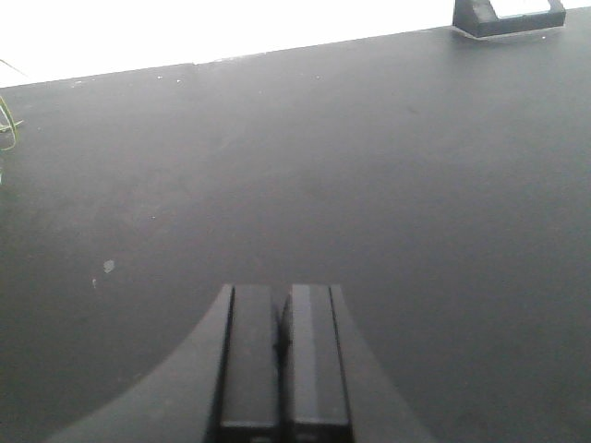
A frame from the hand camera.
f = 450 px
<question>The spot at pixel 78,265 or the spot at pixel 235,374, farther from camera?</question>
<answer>spot at pixel 78,265</answer>
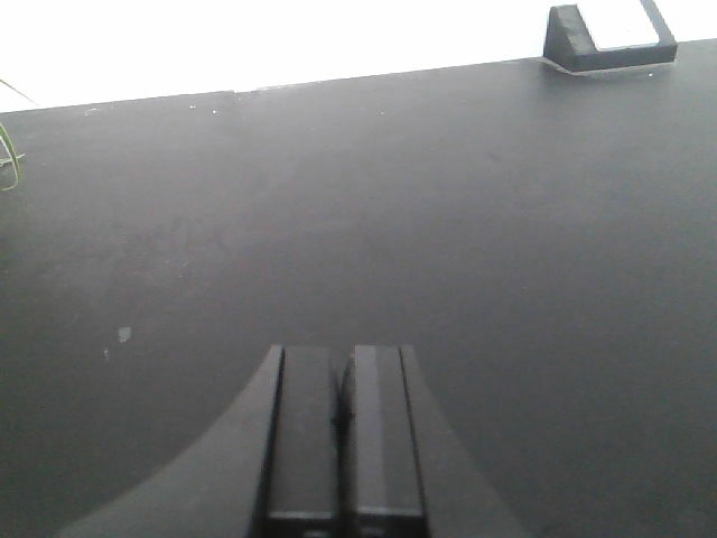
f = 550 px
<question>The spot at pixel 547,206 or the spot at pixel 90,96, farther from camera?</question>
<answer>spot at pixel 90,96</answer>
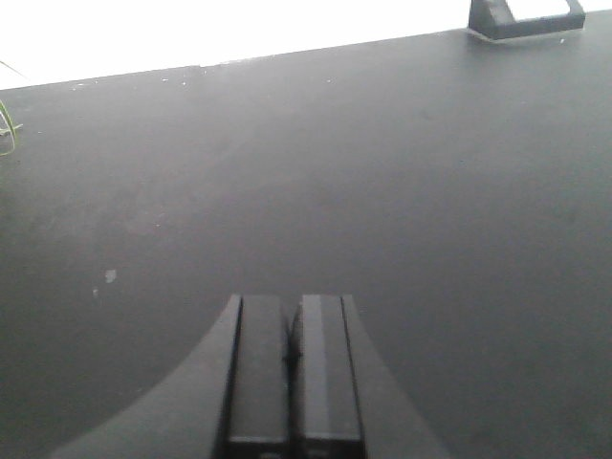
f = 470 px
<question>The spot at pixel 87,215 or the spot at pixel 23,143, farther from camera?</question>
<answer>spot at pixel 23,143</answer>
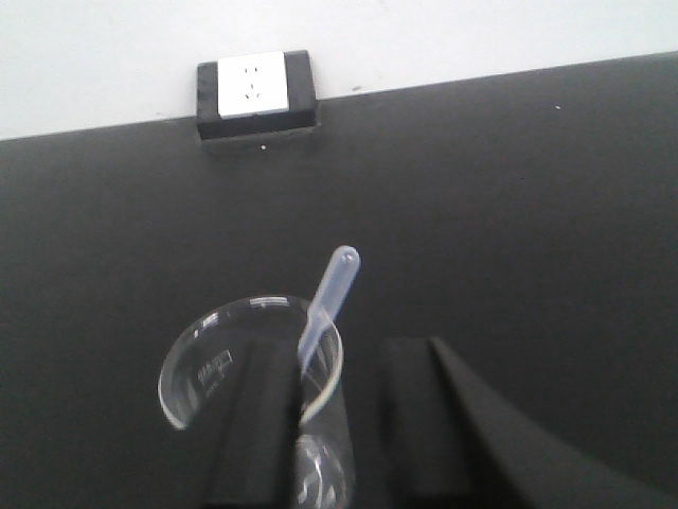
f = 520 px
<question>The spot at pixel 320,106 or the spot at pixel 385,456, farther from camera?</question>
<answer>spot at pixel 320,106</answer>
